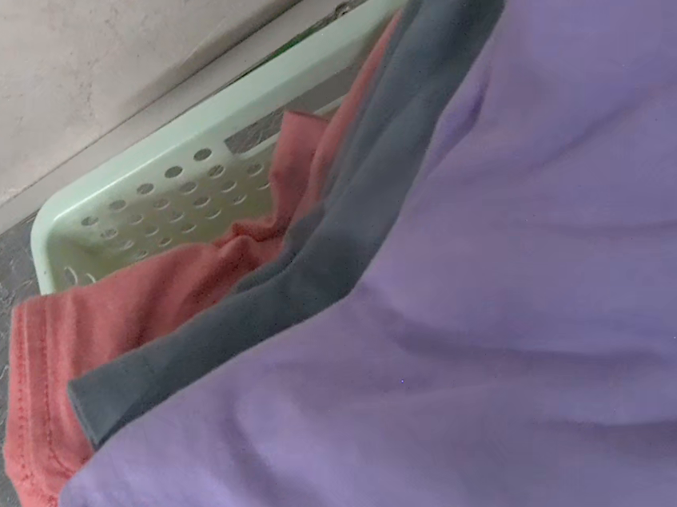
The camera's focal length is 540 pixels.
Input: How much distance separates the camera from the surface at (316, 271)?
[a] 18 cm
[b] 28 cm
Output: a
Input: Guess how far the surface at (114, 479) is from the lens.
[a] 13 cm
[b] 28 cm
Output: a
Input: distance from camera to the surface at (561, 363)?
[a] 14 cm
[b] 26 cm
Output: a
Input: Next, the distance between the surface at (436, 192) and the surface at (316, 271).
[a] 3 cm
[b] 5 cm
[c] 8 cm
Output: b
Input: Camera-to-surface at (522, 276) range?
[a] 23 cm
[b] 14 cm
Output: b
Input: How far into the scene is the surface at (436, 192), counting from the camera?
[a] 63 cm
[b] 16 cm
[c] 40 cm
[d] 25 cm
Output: b
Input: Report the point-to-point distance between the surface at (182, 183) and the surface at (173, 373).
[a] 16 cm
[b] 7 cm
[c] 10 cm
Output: c
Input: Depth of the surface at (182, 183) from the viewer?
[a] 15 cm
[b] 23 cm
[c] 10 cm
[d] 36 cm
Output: b
